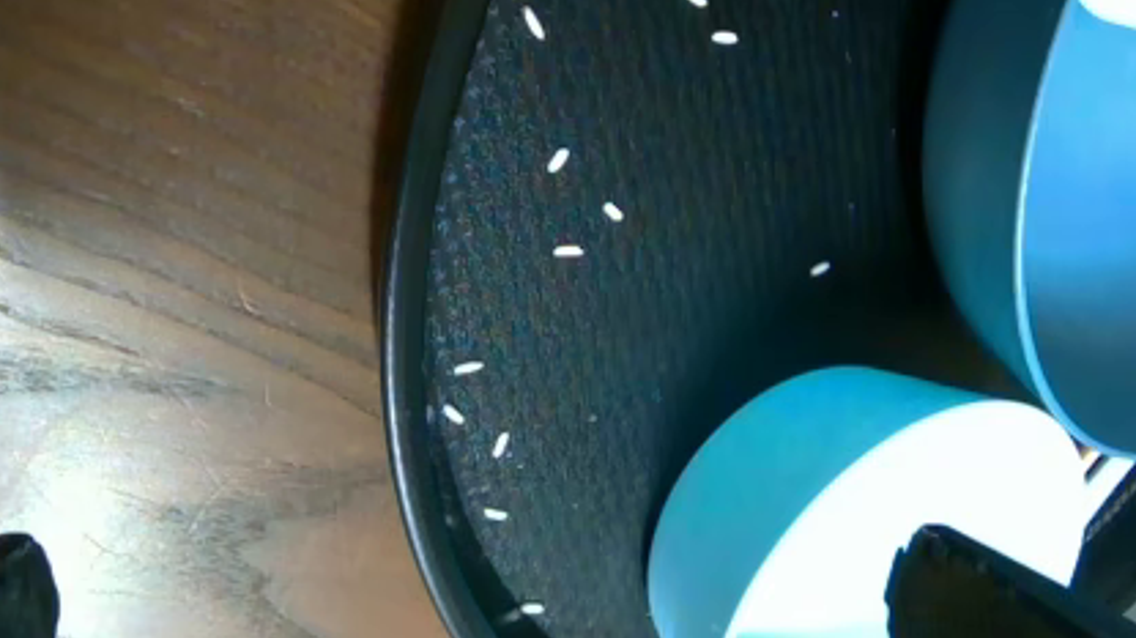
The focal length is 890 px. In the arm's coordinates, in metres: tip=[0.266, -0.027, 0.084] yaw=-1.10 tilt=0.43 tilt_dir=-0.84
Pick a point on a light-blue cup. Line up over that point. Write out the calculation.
Light-blue cup: at (866, 453)
Where the gripper would land: (278, 277)
Error right in the image ≈ 0.118 m
Error up in the image ≈ -0.042 m
Image right, in the arm's axes = (cos(yaw), sin(yaw)) = (cos(-1.10), sin(-1.10)) = (0.454, -0.891)
Image up, in the arm's axes = (-sin(yaw), cos(yaw)) = (0.891, 0.454)
Move = error right * image right + error up * image up = 0.118 * (0.454, -0.891) + (-0.042) * (0.891, 0.454) = (0.016, -0.124) m
Goal = tip + move = (0.266, -0.027) + (0.016, -0.124) = (0.282, -0.151) m
Distance to move = sqrt(0.016^2 + (-0.124)^2) = 0.125 m
Lined up already (within 0.02 m)? 0.125 >= 0.02, so no
